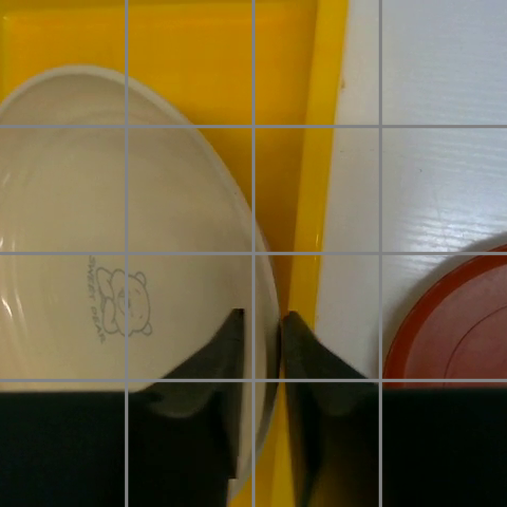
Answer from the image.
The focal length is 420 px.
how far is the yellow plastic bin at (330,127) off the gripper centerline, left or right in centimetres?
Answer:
Right 2.8 cm.
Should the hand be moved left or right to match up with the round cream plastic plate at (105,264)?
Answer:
Left.
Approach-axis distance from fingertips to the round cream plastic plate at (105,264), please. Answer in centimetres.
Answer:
4.9 cm.
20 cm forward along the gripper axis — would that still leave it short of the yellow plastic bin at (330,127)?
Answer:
No.
